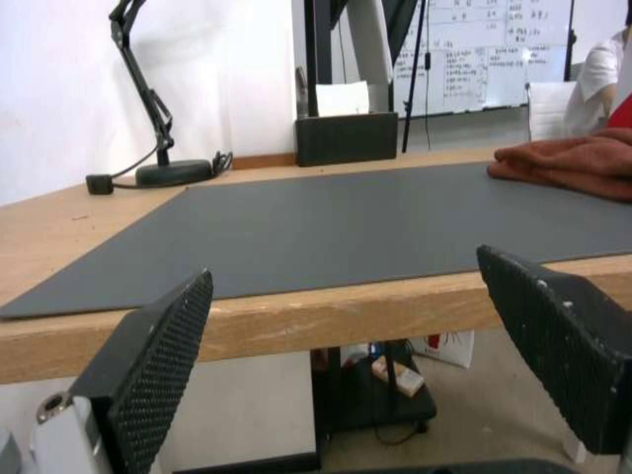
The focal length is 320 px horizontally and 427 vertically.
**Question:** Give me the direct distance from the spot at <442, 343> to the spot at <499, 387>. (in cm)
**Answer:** 25.4 cm

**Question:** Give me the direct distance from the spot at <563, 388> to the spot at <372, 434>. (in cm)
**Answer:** 113.2 cm

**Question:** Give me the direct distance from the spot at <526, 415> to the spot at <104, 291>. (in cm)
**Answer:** 137.3 cm

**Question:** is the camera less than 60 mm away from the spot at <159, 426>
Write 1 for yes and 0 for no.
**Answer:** 0

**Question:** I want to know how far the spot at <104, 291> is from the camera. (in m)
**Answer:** 0.230 m

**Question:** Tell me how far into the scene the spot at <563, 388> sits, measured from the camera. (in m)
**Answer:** 0.074 m

